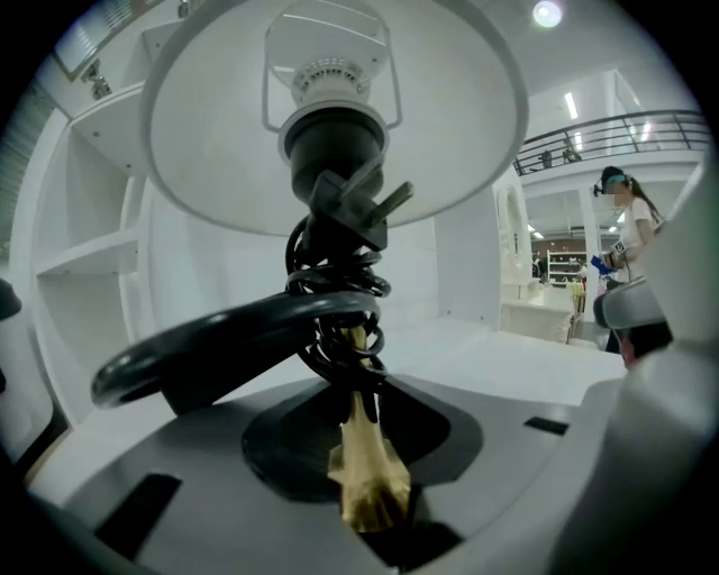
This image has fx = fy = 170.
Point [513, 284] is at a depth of 82.9 centimetres.
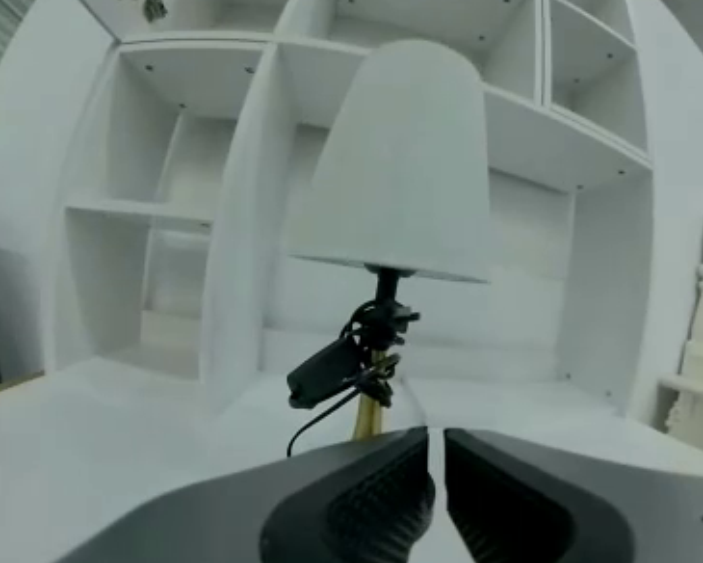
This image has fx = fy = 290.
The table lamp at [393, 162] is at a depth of 15.2 centimetres.
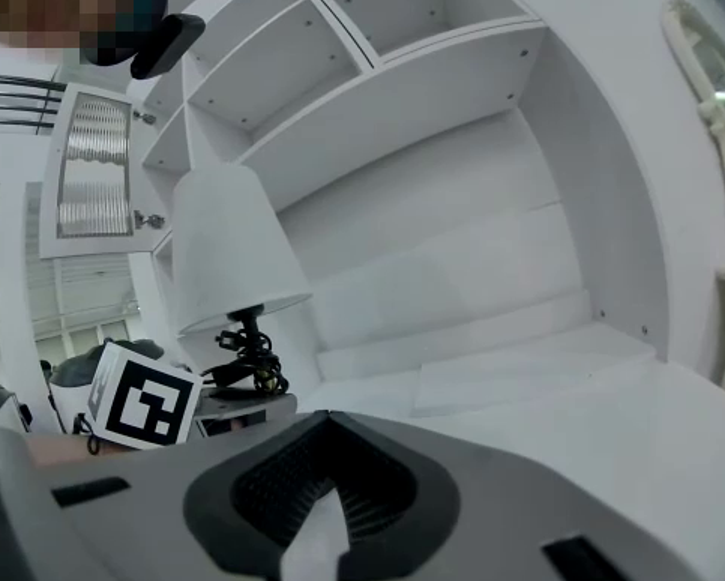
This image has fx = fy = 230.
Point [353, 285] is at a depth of 57.7 centimetres.
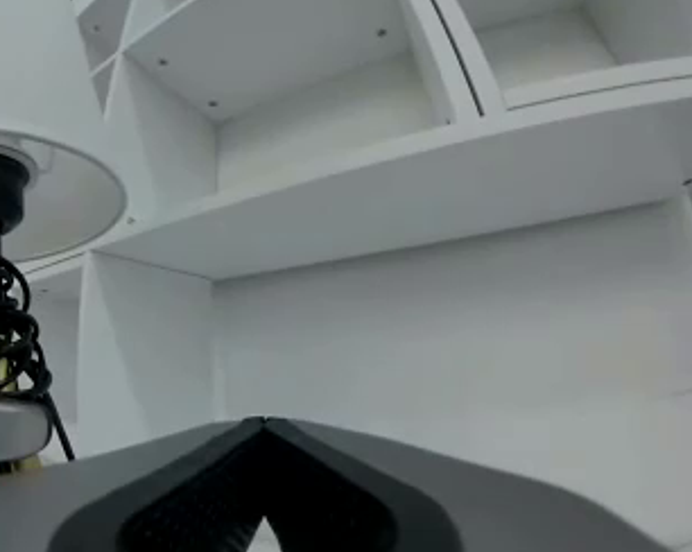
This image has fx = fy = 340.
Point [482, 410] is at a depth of 40.6 centimetres.
